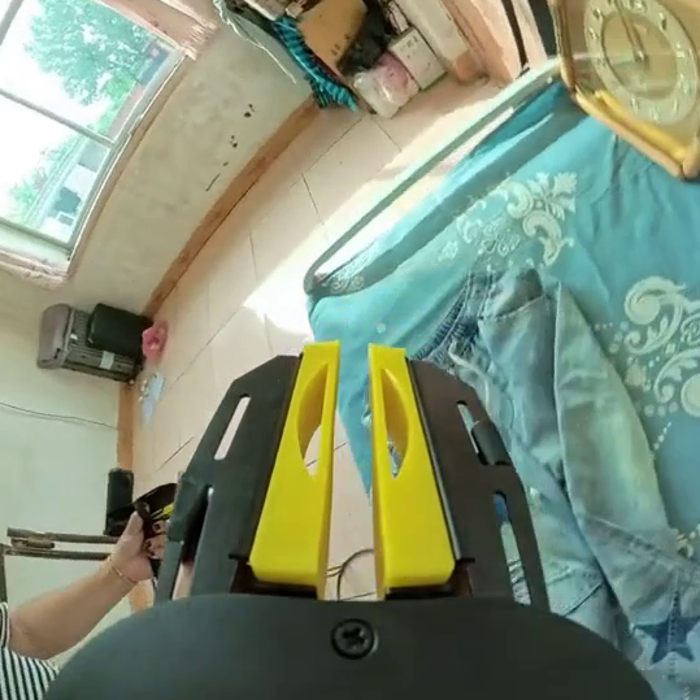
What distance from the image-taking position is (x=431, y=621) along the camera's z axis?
0.05m

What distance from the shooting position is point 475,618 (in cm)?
4.5

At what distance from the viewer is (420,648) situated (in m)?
0.04

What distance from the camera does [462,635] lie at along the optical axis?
0.04 metres
